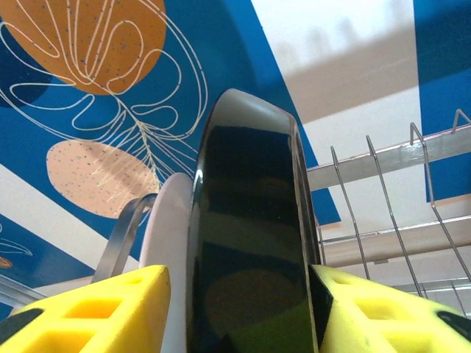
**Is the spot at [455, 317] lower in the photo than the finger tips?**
Yes.

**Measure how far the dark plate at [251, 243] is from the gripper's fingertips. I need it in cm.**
My estimate: 2.0 cm.

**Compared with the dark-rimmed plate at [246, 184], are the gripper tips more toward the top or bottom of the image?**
The gripper tips are nearer the bottom of the image than the dark-rimmed plate at [246, 184].

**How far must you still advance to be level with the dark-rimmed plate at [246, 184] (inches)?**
Looks like 0.3 in.

